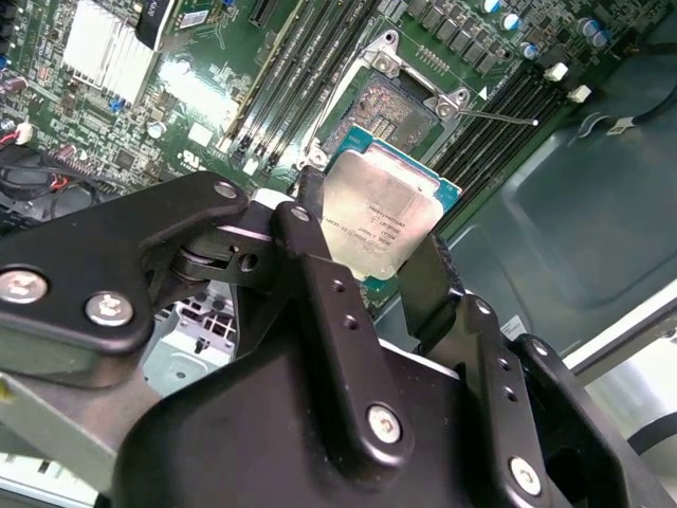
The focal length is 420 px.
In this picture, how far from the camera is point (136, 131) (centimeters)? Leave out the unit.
27.4
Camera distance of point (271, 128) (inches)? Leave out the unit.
10.5
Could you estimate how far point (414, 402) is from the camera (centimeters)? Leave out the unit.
8.2
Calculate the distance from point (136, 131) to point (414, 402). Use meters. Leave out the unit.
0.265
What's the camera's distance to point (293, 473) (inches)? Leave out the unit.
2.3
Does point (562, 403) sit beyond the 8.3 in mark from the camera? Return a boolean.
False
